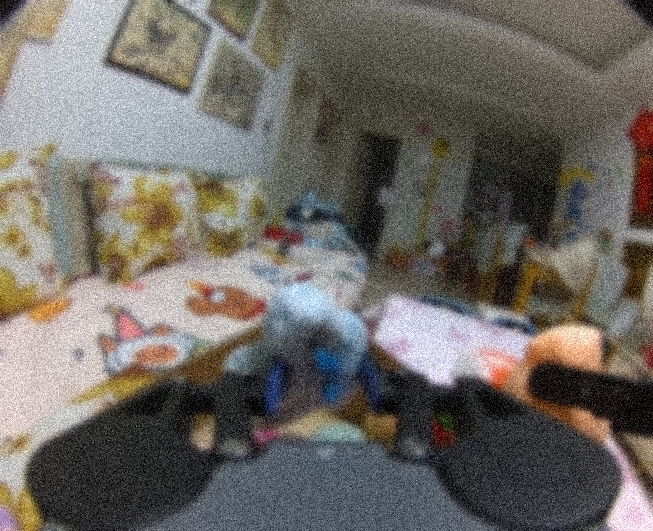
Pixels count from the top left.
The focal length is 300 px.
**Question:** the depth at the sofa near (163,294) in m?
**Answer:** 0.74 meters

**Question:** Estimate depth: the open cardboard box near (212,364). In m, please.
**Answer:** 0.19 meters

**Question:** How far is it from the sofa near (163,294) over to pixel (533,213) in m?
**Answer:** 4.71 meters

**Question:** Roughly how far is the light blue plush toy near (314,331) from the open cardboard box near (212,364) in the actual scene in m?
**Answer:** 0.10 meters

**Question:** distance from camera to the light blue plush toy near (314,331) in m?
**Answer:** 0.12 meters

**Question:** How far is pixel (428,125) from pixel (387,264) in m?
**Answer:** 1.94 meters

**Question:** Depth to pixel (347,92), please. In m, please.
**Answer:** 3.08 meters

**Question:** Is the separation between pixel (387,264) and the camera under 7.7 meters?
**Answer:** yes

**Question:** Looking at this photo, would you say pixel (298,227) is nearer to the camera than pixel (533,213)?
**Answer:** yes

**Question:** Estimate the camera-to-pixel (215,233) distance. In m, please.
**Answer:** 1.15 meters

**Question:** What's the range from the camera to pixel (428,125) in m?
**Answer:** 3.39 meters

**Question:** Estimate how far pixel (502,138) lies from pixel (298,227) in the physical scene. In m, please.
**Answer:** 3.15 meters

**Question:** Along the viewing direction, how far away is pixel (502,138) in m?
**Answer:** 3.08 meters

